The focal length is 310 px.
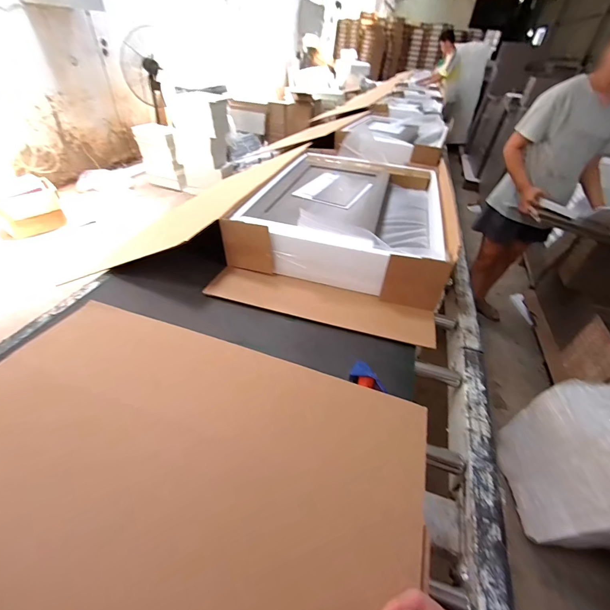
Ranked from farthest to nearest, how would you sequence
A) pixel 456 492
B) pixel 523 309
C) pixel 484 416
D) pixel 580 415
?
pixel 523 309
pixel 580 415
pixel 484 416
pixel 456 492

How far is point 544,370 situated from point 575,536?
947 mm

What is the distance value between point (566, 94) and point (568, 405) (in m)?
1.21

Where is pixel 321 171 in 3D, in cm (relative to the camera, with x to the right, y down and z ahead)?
(6.5, -55.7, 130.6)

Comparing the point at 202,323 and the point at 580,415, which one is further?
the point at 580,415

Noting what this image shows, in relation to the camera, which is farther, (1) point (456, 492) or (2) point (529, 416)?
(2) point (529, 416)

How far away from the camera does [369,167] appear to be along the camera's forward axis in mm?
1361

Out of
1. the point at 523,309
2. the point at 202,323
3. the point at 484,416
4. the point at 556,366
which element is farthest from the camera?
the point at 523,309

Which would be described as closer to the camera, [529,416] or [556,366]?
[529,416]

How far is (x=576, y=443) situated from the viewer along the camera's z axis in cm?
98.7

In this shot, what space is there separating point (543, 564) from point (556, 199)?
1.45 m

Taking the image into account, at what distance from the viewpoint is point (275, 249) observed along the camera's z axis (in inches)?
33.98

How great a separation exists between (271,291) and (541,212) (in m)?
1.34

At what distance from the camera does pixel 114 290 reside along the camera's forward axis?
803mm

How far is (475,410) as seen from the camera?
63.2 cm

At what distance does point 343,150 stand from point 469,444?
4.269ft

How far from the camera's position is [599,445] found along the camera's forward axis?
0.91 metres

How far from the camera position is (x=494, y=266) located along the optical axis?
73.35 inches

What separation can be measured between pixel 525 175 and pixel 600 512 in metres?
1.33

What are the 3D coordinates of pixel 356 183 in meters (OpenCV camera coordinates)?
(0.190, -0.455, 1.181)

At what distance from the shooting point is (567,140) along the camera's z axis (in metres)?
1.36

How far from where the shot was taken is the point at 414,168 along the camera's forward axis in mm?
1389

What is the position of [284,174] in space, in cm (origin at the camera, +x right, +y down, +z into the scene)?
(-8.7, -52.6, 126.3)
